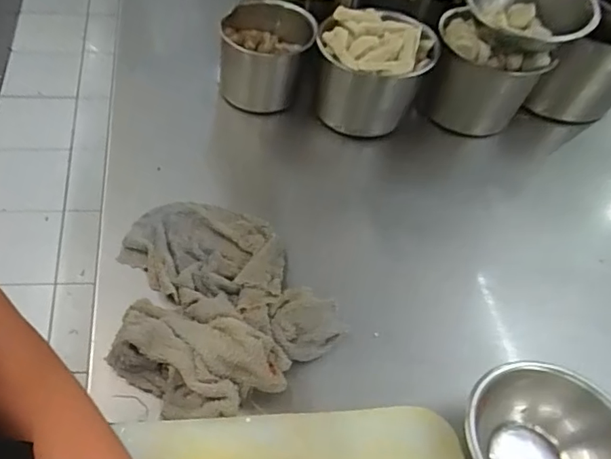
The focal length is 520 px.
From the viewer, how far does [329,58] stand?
2.382 feet

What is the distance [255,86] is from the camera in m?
0.757

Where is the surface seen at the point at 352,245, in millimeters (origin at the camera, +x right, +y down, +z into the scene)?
(60, 25, 743)

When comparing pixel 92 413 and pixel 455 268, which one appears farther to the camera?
pixel 455 268

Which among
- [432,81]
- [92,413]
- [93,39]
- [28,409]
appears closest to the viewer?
[28,409]

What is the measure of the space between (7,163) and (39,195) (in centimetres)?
18.0

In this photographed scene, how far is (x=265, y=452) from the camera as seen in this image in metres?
0.446

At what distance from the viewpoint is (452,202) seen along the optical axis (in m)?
0.741

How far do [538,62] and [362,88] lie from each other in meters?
0.232

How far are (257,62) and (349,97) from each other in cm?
13.8

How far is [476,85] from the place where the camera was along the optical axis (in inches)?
30.65

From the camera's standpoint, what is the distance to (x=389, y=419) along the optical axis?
0.483 m

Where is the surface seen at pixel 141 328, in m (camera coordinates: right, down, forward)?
(-0.159, 0.095, 0.481)

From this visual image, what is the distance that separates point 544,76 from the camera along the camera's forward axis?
2.698 feet

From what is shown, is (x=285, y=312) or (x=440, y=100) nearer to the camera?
(x=285, y=312)

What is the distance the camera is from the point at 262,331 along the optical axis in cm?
49.8

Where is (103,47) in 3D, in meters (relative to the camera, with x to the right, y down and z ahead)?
(-0.792, -0.700, 2.045)

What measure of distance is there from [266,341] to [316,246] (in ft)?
0.958

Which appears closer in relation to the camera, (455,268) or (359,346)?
(359,346)

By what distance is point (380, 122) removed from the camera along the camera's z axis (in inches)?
31.71

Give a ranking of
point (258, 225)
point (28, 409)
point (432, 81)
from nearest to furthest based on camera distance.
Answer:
point (28, 409), point (258, 225), point (432, 81)

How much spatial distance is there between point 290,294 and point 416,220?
0.241 metres

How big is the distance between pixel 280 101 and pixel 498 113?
0.992ft
